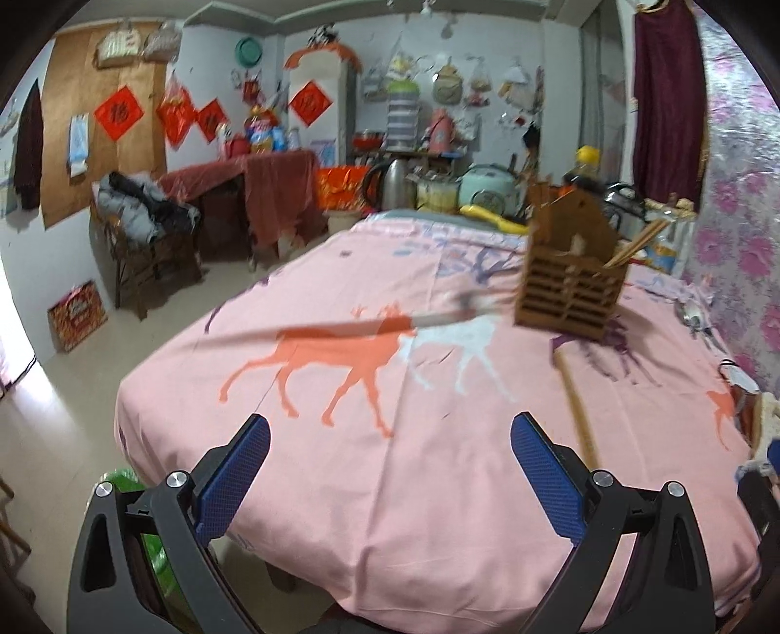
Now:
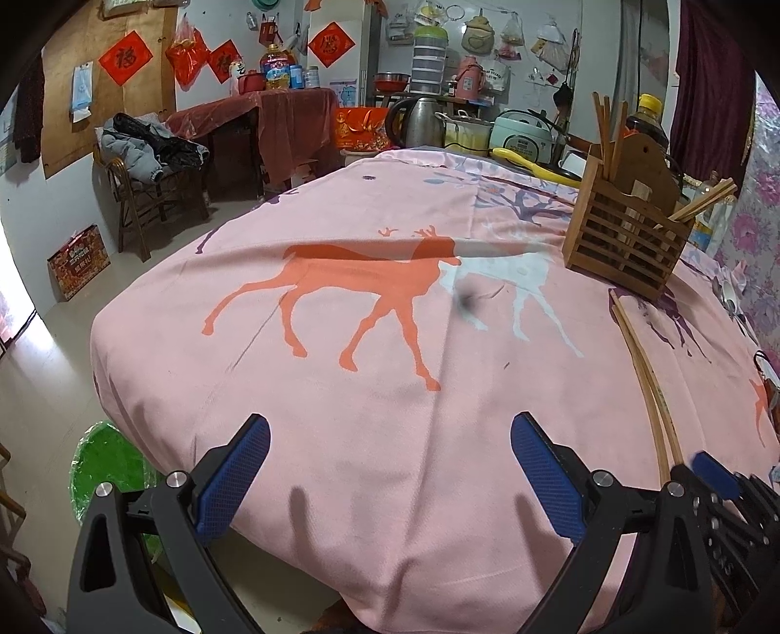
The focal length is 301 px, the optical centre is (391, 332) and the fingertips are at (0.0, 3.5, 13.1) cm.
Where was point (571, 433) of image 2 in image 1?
[498, 463]
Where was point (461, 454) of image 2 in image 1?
[407, 479]
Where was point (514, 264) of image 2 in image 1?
[463, 329]
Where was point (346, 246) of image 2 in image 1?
[325, 328]
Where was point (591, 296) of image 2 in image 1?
[532, 347]
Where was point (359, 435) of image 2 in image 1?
[335, 468]
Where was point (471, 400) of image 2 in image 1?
[416, 442]
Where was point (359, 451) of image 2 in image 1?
[335, 479]
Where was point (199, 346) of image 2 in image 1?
[217, 409]
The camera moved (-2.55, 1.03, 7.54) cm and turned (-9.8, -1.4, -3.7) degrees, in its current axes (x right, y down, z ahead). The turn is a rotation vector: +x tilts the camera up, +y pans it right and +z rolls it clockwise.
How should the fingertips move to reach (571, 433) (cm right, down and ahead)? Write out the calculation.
In image 1: (498, 463)
Lens distortion: too large to triangulate
Estimated depth ≈ 15.4 cm
Right of the camera ≈ 11.1 cm
Down from the camera ≈ 6.3 cm
From the fingertips = (right, down, depth) - fingertips = (11.1, 6.3, 15.4) - (0.0, 3.5, 13.1) = (11.1, 2.8, 2.3) cm
If I closed now, would that point be between the fingertips? no
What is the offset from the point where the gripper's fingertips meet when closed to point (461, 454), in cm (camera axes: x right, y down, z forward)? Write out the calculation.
In image 1: (407, 479)
Lens distortion: too large to triangulate
Estimated depth ≈ 14.4 cm
Right of the camera ≈ 3.6 cm
Down from the camera ≈ 6.4 cm
From the fingertips = (right, down, depth) - fingertips = (3.6, 6.4, 14.4) - (0.0, 3.5, 13.1) = (3.6, 2.9, 1.3) cm
If I closed now, would that point be between the fingertips? no
